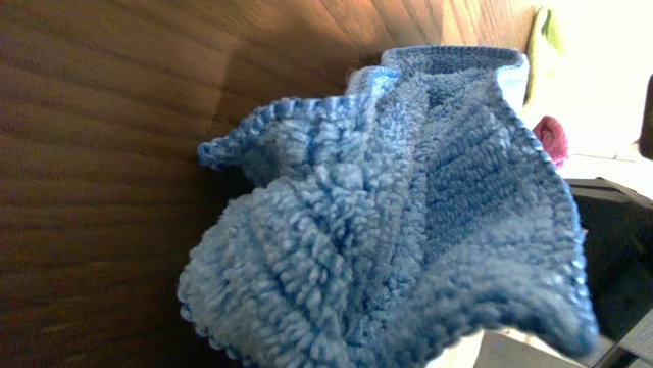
Work out how far the spot at pixel x=457, y=20 is from the spot at pixel x=513, y=157.
Options: 15 centimetres | 7 centimetres
Answer: 15 centimetres
Camera-to-spot at pixel x=541, y=35 range?
Options: 43 centimetres | 69 centimetres
Answer: 43 centimetres
At what distance from the camera does the spot at pixel x=457, y=20 appear?
Options: 19 centimetres | 13 centimetres
Answer: 19 centimetres
Estimate how far the spot at pixel x=298, y=311 lies from the spot at pixel x=545, y=51 in the physical scene.
Options: 91 centimetres | 51 centimetres
Answer: 51 centimetres
